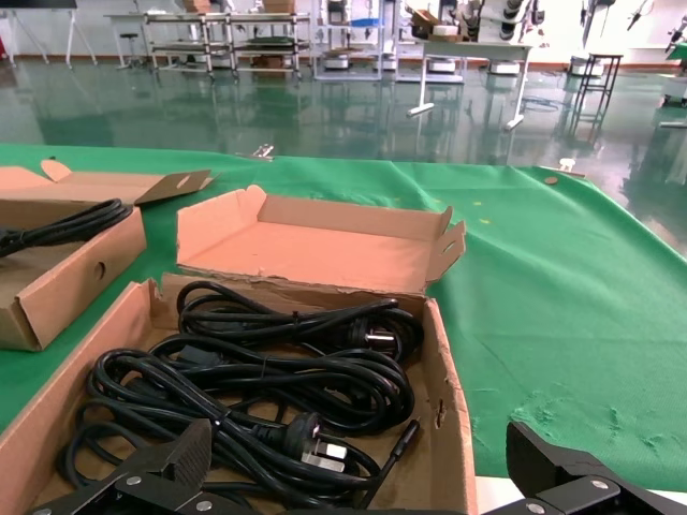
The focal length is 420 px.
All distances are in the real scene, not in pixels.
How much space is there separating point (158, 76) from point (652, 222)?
520.1cm

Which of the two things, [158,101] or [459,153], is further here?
[158,101]

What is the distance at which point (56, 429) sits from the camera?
255 millimetres

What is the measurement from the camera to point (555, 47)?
14.143 feet

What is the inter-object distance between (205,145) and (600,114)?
3298 millimetres

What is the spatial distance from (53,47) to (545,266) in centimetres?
681.3

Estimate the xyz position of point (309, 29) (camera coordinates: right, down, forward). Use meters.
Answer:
(-0.399, -2.549, 4.622)

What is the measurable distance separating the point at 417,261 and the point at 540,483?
332 millimetres

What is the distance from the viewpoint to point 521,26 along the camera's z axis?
2.742m

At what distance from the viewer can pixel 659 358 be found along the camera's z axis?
0.331m

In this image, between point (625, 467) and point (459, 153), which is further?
point (459, 153)

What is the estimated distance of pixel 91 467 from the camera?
0.853ft

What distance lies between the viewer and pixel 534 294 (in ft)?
1.326

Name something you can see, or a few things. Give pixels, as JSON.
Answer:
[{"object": "cords", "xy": [268, 376]}]

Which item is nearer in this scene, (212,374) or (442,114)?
(212,374)

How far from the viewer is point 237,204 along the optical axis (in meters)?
0.496

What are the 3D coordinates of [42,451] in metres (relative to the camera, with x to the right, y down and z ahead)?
(-0.179, 0.113, 0.245)

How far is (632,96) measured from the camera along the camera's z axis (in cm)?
407.9
